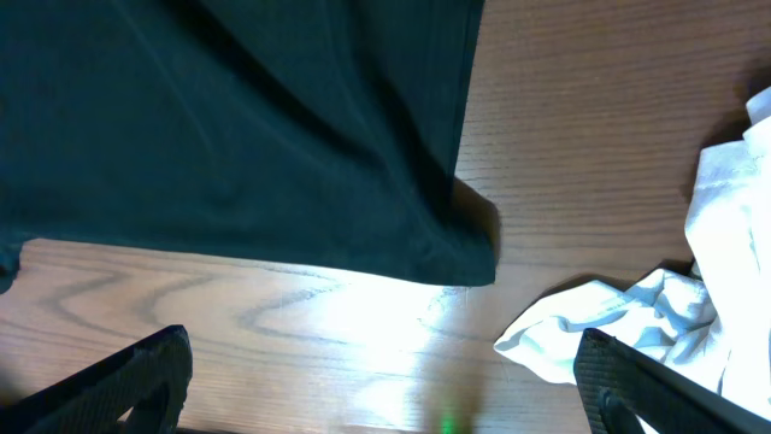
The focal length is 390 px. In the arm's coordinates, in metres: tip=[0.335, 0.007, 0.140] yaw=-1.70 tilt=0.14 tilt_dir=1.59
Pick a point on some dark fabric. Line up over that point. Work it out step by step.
Dark fabric: at (229, 128)
Spot straight below the gripper: (420, 163)
Offset right in the picture: about -0.120 m
Offset up in the picture: about 0.016 m
Picture right, in the arm's axes = (cos(yaw), sin(yaw)) = (cos(-1.70), sin(-1.70)) = (-0.129, -0.992)
Picture up, in the arm's axes = (-sin(yaw), cos(yaw)) = (0.992, -0.129)
Move = offset right * picture right + offset up * picture up = -0.120 * (-0.129, -0.992) + 0.016 * (0.992, -0.129) = (0.031, 0.117) m
Target = tip + move = (0.335, 0.007) + (0.031, 0.117) = (0.366, 0.124) m
Length of the move = sqrt(0.031^2 + 0.117^2) = 0.121 m
Already lined up (within 0.02 m)? 0.121 >= 0.02, so no
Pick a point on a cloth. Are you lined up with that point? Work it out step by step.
Cloth: at (692, 321)
Spot straight below the gripper: (420, 163)
Offset right in the picture: about 0.165 m
Offset up in the picture: about -0.080 m
Picture right, in the arm's axes = (cos(yaw), sin(yaw)) = (cos(-1.70), sin(-1.70)) = (-0.129, -0.992)
Picture up, in the arm's axes = (-sin(yaw), cos(yaw)) = (0.992, -0.129)
Move = offset right * picture right + offset up * picture up = 0.165 * (-0.129, -0.992) + (-0.080) * (0.992, -0.129) = (-0.101, -0.153) m
Target = tip + move = (0.335, 0.007) + (-0.101, -0.153) = (0.234, -0.146) m
Length of the move = sqrt((-0.101)^2 + (-0.153)^2) = 0.183 m
Lined up (within 0.02 m)? 0.183 >= 0.02, so no
